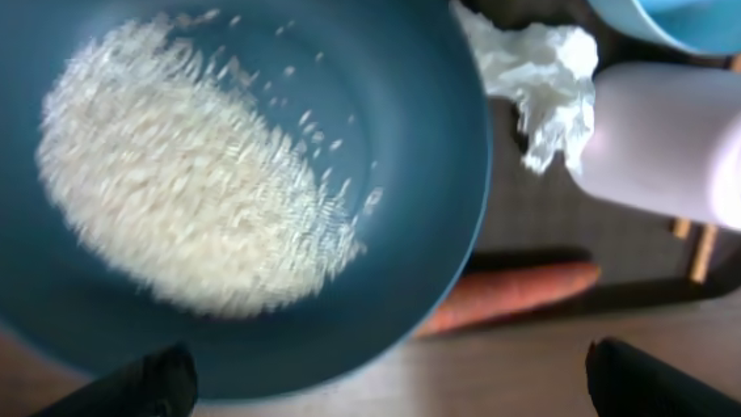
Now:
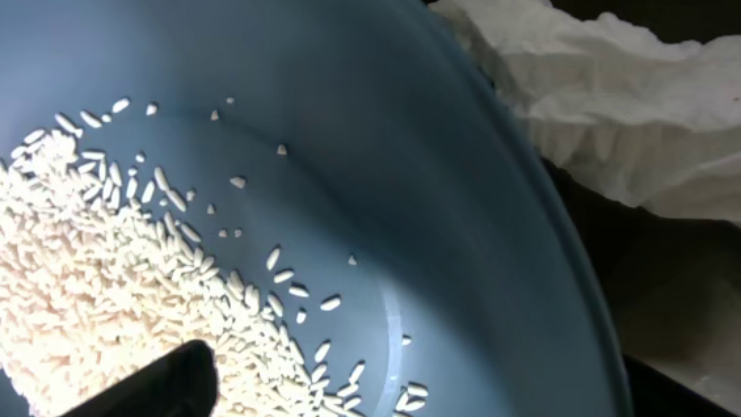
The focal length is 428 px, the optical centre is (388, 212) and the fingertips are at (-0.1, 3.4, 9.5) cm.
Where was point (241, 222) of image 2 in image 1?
[288, 94]
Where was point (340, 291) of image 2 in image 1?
[342, 136]
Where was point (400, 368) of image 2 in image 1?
[371, 181]
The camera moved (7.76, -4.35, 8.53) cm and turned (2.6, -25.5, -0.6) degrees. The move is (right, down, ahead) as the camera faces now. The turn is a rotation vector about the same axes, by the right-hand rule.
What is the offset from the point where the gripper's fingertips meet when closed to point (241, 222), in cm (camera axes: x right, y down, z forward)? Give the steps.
In image 1: (288, 94)
Lens distortion: small
Without the rotation = (288, 94) rotated by (-2.6, 25.5, 0.6) degrees = (483, 115)
Disparity in x = 483 - 241 = 242 px
Pixels from centre = 483 - 388 = 95 px
Depth = (focal length * move right - pixels from centre * move ahead) / disparity = (428 * 7.76 - 95 * 8.53) / 242 = (3321.28 - 810.35) / 242 = 2510.93 / 242 = 10.4 cm
Right of the camera = (x - centre x) * depth / focal length = (241 - 388) * 10.4 / 428 = -3.6 cm
Down from the camera = (y - centre y) * depth / focal length = (222 - 212) * 10.4 / 428 = 0.2 cm
From the fingertips = (right, down, depth) - fingertips = (-3.6, 0.2, 10.4) - (-0.1, 3.4, 9.5) = (-3.5, -3.2, 0.9) cm
Is that point where the fingertips would close? no
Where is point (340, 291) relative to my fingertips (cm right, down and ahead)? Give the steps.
In image 1: (342, 136)
Lens distortion: small
Without the rotation = (342, 136) rotated by (-2.6, 25.5, 0.6) degrees = (539, 153)
Disparity in x = 539 - 340 = 199 px
Pixels from centre = 539 - 388 = 151 px
Depth = (focal length * move right - pixels from centre * move ahead) / disparity = (428 * 7.76 - 151 * 8.53) / 199 = (3321.28 - 1288.03) / 199 = 2033.25 / 199 = 10.2 cm
Right of the camera = (x - centre x) * depth / focal length = (340 - 388) * 10.2 / 428 = -1.1 cm
Down from the camera = (y - centre y) * depth / focal length = (291 - 212) * 10.2 / 428 = 1.9 cm
From the fingertips = (right, down, depth) - fingertips = (-1.1, 1.9, 10.2) - (-0.1, 3.4, 9.5) = (-1.0, -1.5, 0.7) cm
Is that point where the fingertips would close? maybe
